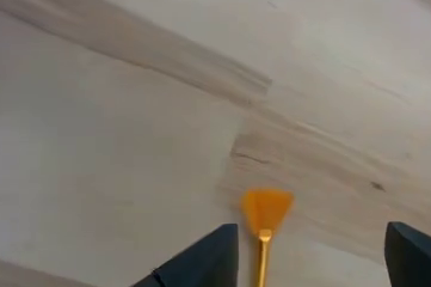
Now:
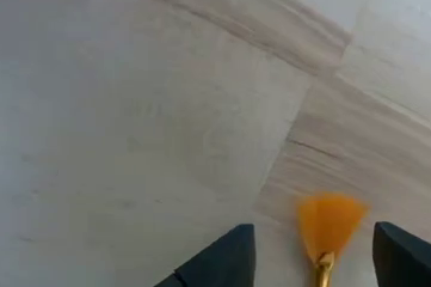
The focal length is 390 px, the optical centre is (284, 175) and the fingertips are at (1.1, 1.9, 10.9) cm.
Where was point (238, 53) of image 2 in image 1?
[193, 96]
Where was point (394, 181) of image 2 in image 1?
[312, 177]
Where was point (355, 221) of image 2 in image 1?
[286, 207]
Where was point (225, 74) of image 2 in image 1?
[184, 111]
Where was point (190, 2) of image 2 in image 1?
[160, 66]
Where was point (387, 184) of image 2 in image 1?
[306, 180]
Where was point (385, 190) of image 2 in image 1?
[305, 184]
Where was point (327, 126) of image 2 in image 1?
[259, 141]
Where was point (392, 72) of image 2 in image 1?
[305, 102]
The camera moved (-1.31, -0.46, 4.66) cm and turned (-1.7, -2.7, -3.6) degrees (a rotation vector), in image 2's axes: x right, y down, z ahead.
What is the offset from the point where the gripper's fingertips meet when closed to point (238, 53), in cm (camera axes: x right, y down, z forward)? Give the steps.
Match in image 1: (193, 96)
Lens distortion: small
Corrected for the turn = (193, 96) rotated by (1.7, 2.7, 3.6) degrees = (217, 80)
Parallax in y = 80 - 53 = 27 px
Pixels from centre = 80 - 175 = -95 px
Depth = (focal length * move down - pixels from centre * move ahead) / parallax = (390 * (-0.46) - (-95) * 4.66) / 27 = (-179.4 - (-442.7)) / 27 = 263.3 / 27 = 9.8 cm
Right of the camera = (x - centre x) * depth / focal length = (238 - 284) * 9.8 / 390 = -1.2 cm
Down from the camera = (y - centre y) * depth / focal length = (53 - 175) * 9.8 / 390 = -3.1 cm
Offset = (right, down, depth) - fingertips = (-1.2, -3.1, 9.8) - (1.1, 1.9, 10.9) = (-2.3, -5.0, -1.1) cm
If I closed now, would that point be between the fingertips? no
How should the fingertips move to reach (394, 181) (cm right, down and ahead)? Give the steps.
Match in image 1: (312, 177)
Lens distortion: small
Corrected for the turn = (312, 177) rotated by (1.7, 2.7, 3.6) degrees = (331, 168)
Parallax in x = 331 - 394 = -63 px
Pixels from centre = 331 - 284 = 47 px
Depth = (focal length * move right - pixels from centre * move ahead) / parallax = (390 * (-1.31) - 47 * 4.66) / (-63) = (-510.9 - 219.02) / (-63) = -729.92 / (-63) = 11.6 cm
Right of the camera = (x - centre x) * depth / focal length = (394 - 284) * 11.6 / 390 = 3.3 cm
Down from the camera = (y - centre y) * depth / focal length = (181 - 175) * 11.6 / 390 = 0.2 cm
Offset = (right, down, depth) - fingertips = (3.3, 0.2, 11.6) - (1.1, 1.9, 10.9) = (2.2, -1.7, 0.7) cm
If I closed now, would that point be between the fingertips? maybe
